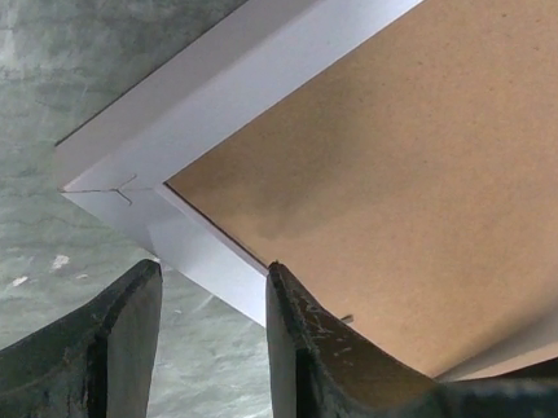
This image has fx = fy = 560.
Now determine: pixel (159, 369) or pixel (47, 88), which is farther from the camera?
Pixel (159, 369).

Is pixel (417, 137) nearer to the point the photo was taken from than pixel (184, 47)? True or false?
False.

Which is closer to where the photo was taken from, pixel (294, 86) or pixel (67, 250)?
Pixel (294, 86).

